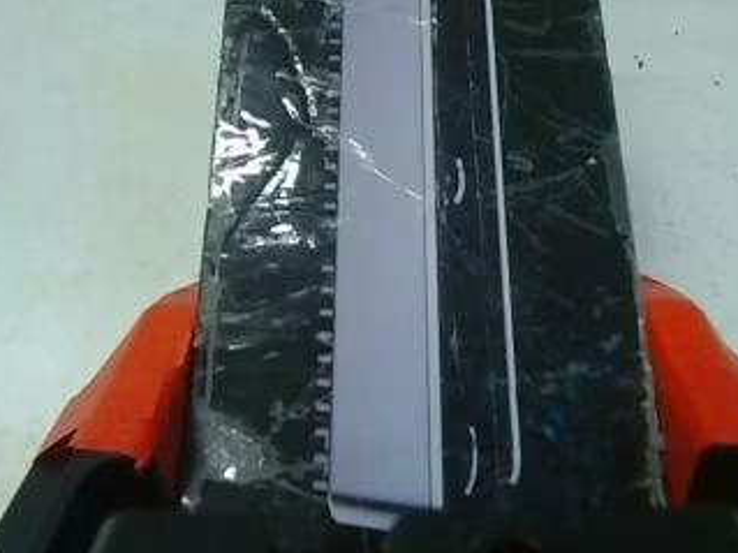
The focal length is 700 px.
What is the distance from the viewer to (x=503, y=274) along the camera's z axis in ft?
0.333

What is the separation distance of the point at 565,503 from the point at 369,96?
0.070 meters

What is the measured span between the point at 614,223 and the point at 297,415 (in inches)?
2.18

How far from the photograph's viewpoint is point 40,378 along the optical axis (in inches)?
5.09

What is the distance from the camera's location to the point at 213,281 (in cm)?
10.4

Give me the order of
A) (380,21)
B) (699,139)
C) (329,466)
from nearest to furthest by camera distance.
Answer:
(329,466)
(380,21)
(699,139)

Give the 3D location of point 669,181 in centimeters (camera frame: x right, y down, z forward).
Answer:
(7.1, -2.3, 16.4)

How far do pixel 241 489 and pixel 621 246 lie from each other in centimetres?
6.5

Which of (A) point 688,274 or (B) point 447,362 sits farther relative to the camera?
(A) point 688,274

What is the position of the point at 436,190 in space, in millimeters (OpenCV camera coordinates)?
(10, -13, 109)

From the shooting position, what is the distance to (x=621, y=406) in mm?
92

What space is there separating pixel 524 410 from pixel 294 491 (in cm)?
3.2

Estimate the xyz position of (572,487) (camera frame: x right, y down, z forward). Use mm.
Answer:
(27, 27, 87)

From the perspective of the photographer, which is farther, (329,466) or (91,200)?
(91,200)

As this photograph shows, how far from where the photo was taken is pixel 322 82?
119 millimetres

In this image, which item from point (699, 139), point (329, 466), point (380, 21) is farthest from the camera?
point (699, 139)

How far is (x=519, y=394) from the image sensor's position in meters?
0.093

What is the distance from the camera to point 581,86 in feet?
0.381

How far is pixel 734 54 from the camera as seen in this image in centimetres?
19.1

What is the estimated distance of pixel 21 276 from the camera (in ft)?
0.466

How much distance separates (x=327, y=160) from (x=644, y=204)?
0.084 meters

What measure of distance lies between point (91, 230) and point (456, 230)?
82 millimetres

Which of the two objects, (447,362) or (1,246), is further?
(1,246)
